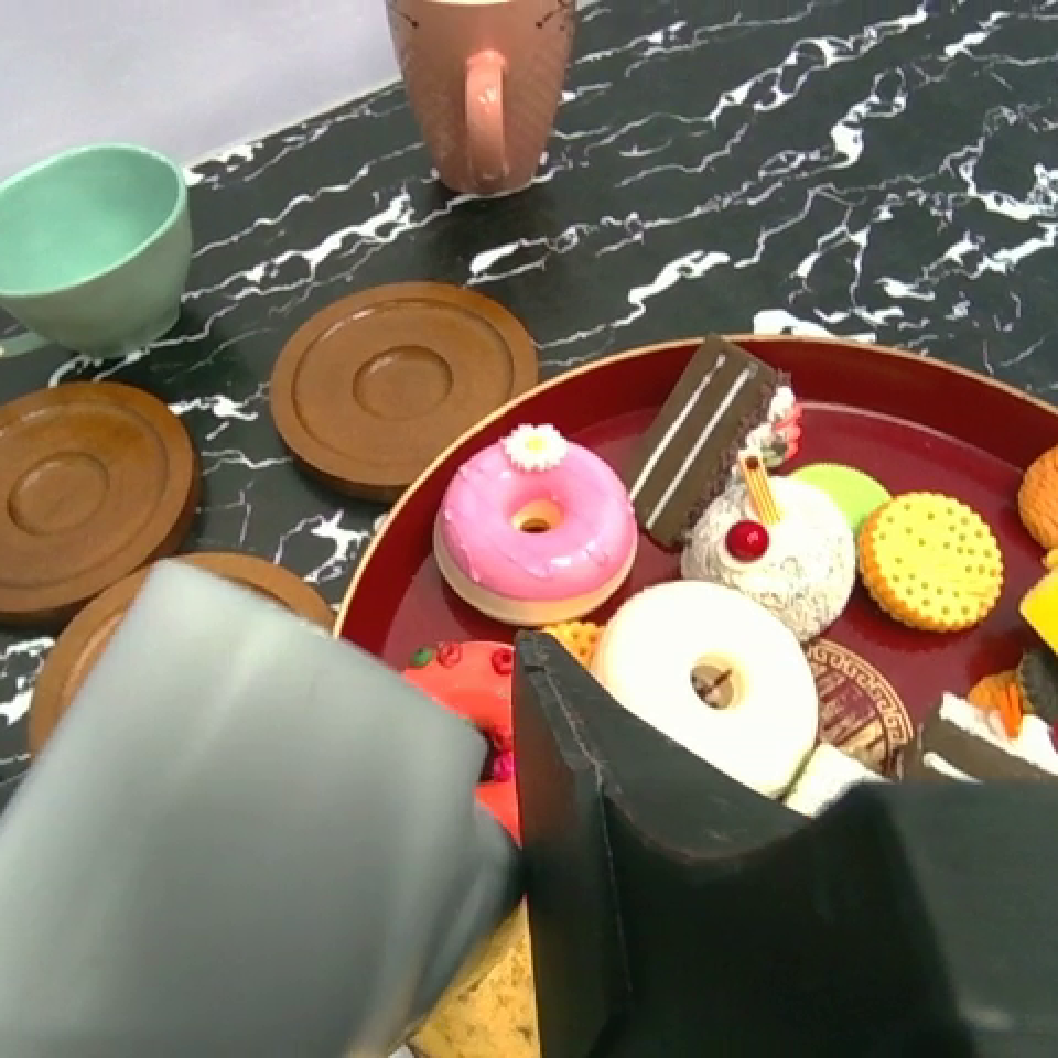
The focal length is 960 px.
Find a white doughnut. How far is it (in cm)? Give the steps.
Pixel: (691, 627)
Endpoints: (620, 608), (815, 738)
Size in pixels = √((815 - 620)² + (738 - 608)²) = 234 px
True size ≈ 6.6 cm
Distance from the camera = focal length · true size / size in pixels = 960 · 6.6 / 234 = 27.1 cm
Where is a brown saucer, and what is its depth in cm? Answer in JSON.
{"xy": [411, 358], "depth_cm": 39.8}
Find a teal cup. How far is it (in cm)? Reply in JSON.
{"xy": [73, 247], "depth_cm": 42.1}
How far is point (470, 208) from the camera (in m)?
0.457
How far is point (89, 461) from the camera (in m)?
0.383
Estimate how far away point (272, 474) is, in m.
0.380
